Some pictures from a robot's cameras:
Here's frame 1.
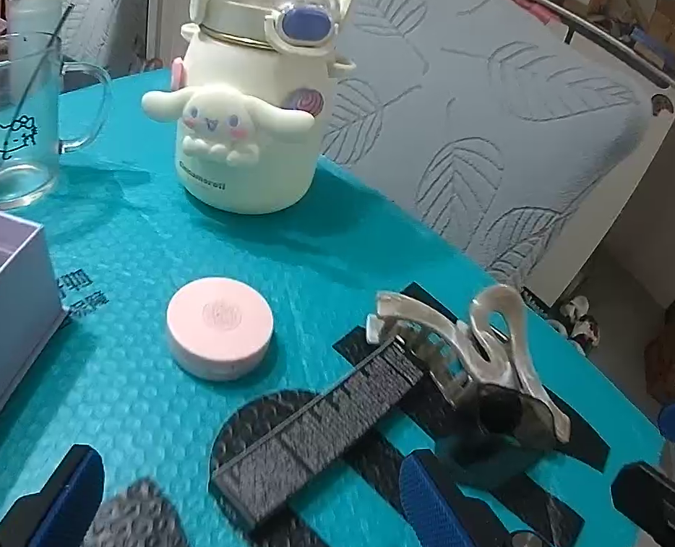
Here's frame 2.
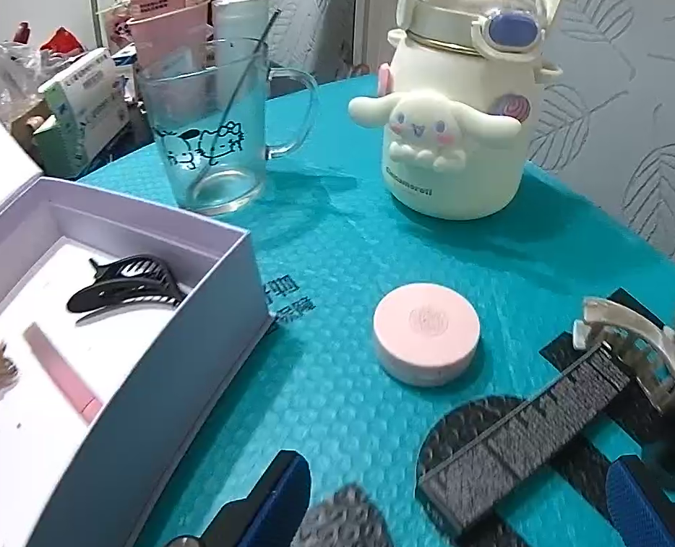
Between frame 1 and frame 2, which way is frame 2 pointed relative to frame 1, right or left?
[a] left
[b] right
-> a
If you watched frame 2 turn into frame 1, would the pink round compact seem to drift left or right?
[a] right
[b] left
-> b
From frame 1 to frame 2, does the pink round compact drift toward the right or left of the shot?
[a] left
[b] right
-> b
